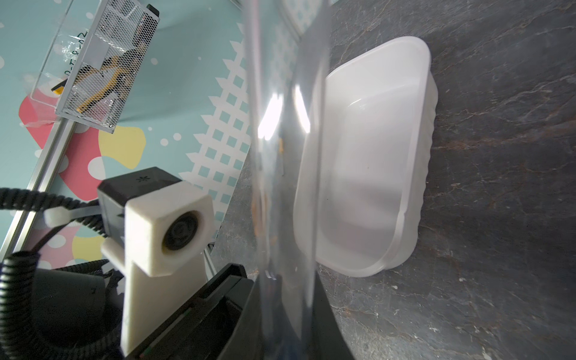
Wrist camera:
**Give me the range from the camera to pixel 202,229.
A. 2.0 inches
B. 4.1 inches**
B.

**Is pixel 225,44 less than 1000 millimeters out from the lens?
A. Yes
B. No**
A.

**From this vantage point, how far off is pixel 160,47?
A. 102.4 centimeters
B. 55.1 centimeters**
B.

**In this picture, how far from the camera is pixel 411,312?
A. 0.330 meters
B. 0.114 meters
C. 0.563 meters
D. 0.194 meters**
D.

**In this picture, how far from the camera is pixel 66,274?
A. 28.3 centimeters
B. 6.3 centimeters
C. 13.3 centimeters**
C.

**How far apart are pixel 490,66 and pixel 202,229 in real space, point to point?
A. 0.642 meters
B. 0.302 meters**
B.

